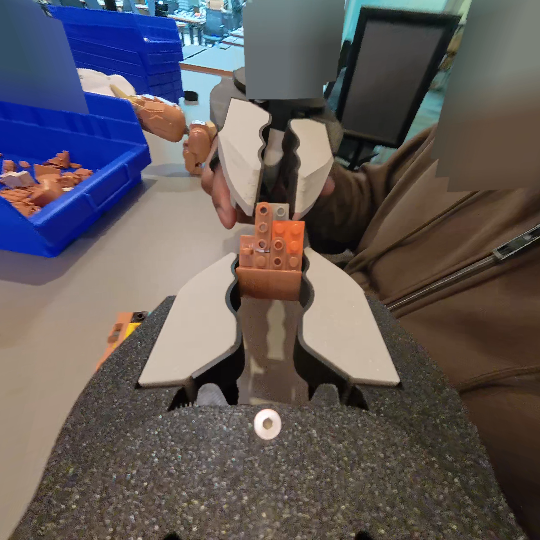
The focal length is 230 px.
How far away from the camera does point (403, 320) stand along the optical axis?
0.203m

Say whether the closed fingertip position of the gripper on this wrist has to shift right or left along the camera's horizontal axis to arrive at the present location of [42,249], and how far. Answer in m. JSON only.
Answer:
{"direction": "left", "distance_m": 0.223}

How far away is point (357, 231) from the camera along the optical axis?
36.5 centimetres

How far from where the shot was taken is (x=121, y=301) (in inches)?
8.44

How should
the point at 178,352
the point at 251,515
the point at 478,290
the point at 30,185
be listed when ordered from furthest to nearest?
1. the point at 30,185
2. the point at 478,290
3. the point at 178,352
4. the point at 251,515

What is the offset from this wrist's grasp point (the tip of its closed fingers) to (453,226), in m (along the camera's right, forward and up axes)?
(0.164, 0.057, 0.029)

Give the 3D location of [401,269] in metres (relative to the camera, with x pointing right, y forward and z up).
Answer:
(0.131, 0.225, 0.001)

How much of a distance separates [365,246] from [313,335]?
28.1 cm

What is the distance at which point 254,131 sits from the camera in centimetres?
13.3

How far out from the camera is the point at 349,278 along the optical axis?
0.335 feet

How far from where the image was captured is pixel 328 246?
36.9 centimetres

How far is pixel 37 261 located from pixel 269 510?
30.9cm

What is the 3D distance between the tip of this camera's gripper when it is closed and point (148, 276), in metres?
0.159

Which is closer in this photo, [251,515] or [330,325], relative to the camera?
[251,515]

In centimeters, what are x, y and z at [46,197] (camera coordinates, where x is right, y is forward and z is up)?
(-27.3, 27.7, 8.9)

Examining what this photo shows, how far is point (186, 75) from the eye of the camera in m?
1.272

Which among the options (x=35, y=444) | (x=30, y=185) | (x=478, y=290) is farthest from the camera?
(x=30, y=185)

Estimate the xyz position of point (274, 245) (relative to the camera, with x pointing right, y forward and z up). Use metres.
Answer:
(0.002, 0.109, 0.012)

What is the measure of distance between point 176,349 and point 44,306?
21.4 centimetres

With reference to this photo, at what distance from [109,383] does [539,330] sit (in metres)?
0.215

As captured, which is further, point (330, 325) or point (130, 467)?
point (330, 325)

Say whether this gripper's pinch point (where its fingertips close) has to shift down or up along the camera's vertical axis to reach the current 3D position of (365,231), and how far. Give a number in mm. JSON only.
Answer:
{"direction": "up", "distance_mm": 48}

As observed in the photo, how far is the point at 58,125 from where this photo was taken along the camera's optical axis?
0.321 metres

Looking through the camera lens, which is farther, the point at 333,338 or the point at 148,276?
the point at 148,276

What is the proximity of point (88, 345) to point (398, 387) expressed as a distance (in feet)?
0.727

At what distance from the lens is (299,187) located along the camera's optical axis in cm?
11.7

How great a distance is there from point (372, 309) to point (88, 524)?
8.8 centimetres
